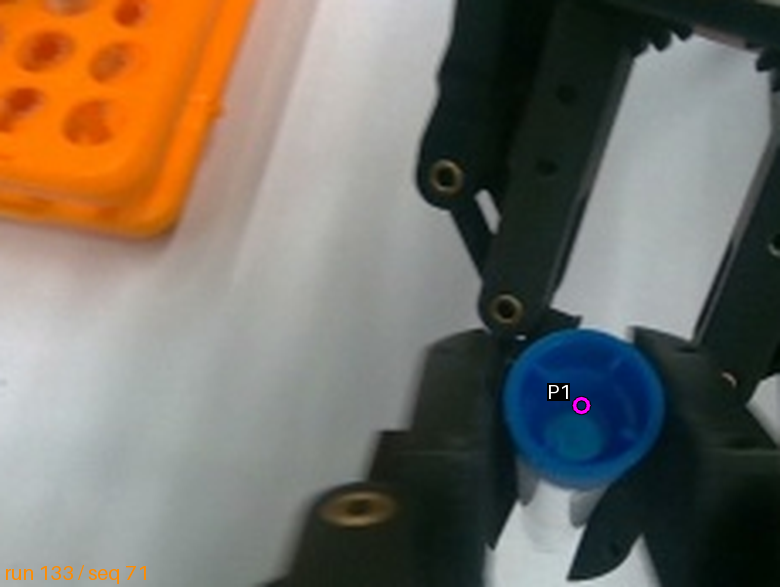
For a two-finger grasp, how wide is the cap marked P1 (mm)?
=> 19 mm
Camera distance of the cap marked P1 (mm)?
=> 96 mm
